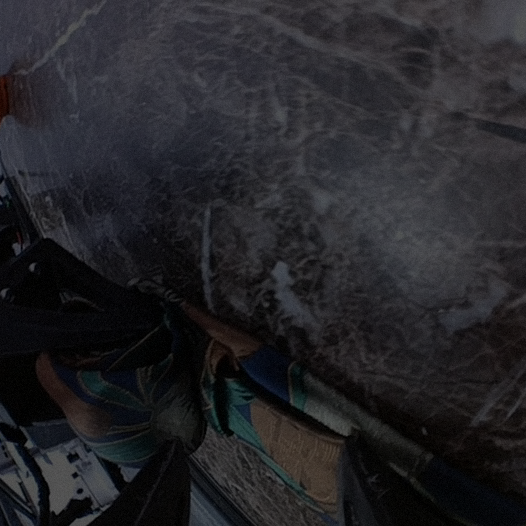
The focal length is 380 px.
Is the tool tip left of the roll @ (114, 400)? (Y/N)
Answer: N
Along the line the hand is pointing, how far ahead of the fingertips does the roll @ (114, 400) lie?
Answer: About 0.8 in
